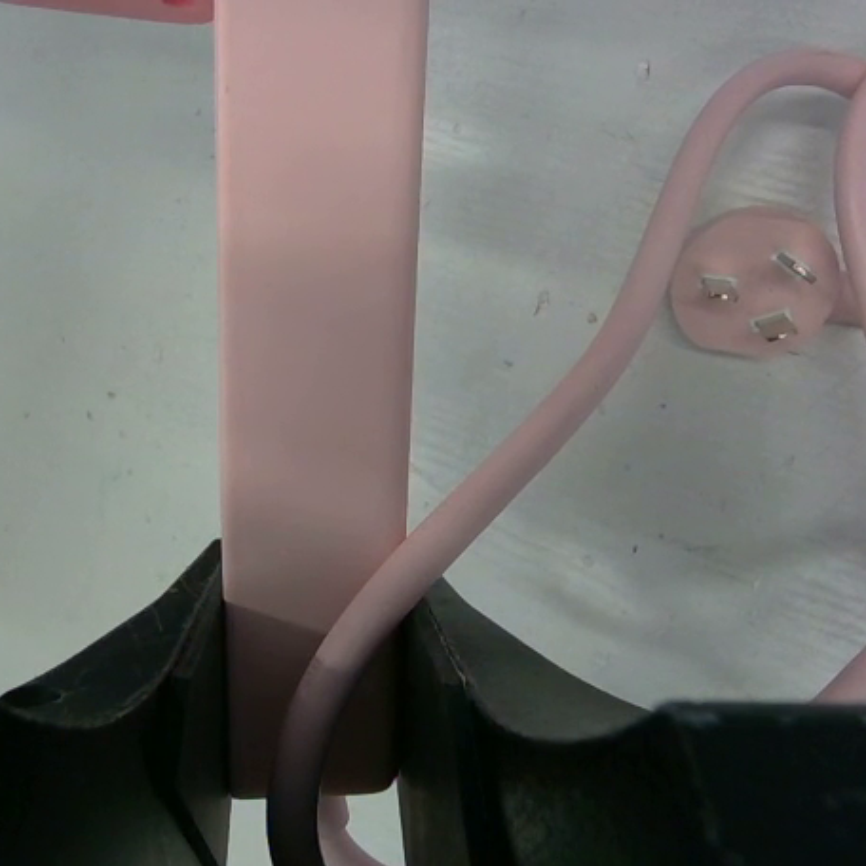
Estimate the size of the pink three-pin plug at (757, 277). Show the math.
Physical span ≈ 3.8 cm
Edge pixels: (743, 355), (770, 208)
Apparent span = √((770 - 743)² + (355 - 208)²) = 149 px
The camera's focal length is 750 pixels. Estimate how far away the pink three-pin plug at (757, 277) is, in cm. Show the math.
Distance = focal length · physical span / apparent span = 750 · 3.8 / 149 = 19.1 cm
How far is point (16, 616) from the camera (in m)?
0.348
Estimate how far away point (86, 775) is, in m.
0.047
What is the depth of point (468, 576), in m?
0.243
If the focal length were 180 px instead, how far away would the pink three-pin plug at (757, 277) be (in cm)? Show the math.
Distance = focal length · physical span / apparent span = 180 · 3.8 / 149 = 4.6 cm
